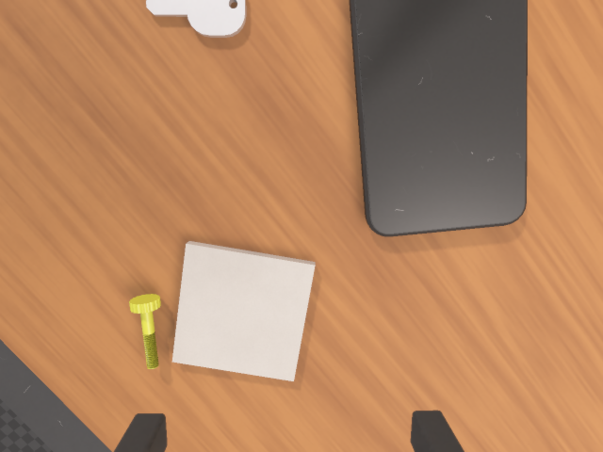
Taking depth into account, the bolt at (148, 324) and pixel (586, 261) are 223 millimetres apart.
The depth of the key at (204, 15) is 174 millimetres.
From the lens, the phone at (441, 112) is about 176 millimetres away.
The tile at (241, 311) and pixel (183, 425) sit about 79 millimetres from each other.
The tile at (241, 311) sits 198 millimetres from the camera.
Relative to the camera, pixel (155, 322) sits at a depth of 206 millimetres.
The distance from the camera to pixel (107, 216) is 195 millimetres.
